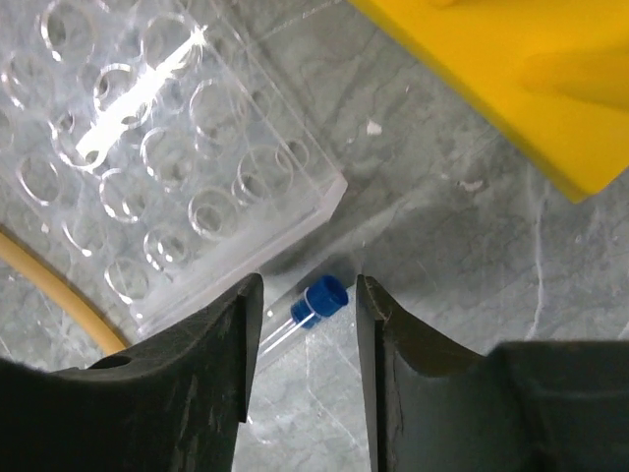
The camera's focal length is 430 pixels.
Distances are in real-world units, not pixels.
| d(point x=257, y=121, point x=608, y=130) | 9.9 cm |
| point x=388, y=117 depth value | 12.9 cm |
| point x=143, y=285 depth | 17.1 cm |
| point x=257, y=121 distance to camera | 13.7 cm |
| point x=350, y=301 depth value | 15.5 cm |
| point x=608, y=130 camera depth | 10.6 cm |
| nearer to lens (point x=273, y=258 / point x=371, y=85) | point x=371, y=85 |
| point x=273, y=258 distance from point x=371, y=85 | 6.8 cm |
